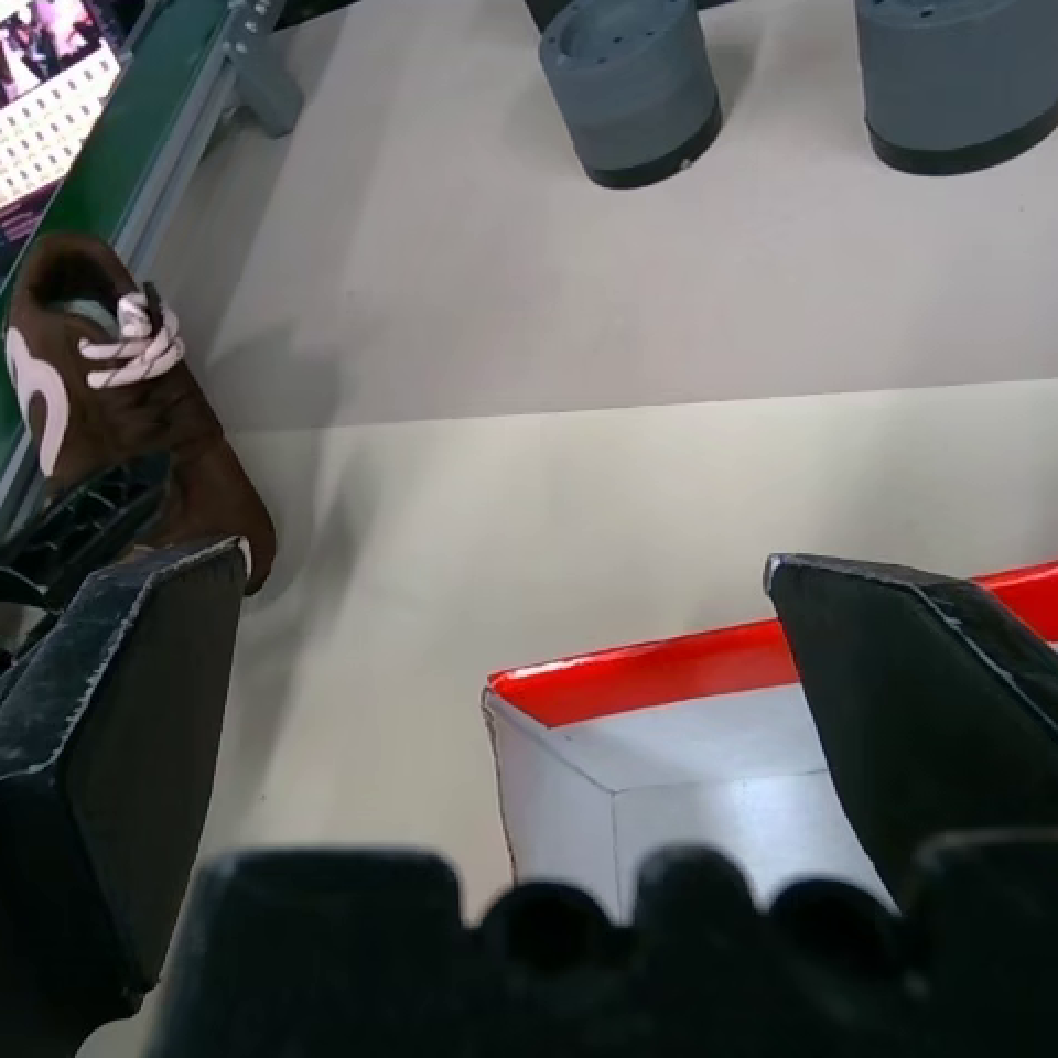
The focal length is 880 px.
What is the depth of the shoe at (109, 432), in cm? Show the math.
True span: about 5.9 cm
Endpoints: (43, 464), (198, 390)
Span in pixels = sqrt((198 - 43)^2 + (464 - 390)^2) = 172 px
Depth = focal length * true span / span in pixels = 880 * 5.9 / 172 = 30.2 cm
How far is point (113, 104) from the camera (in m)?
0.479
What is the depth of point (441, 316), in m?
0.346
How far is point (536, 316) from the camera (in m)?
0.322
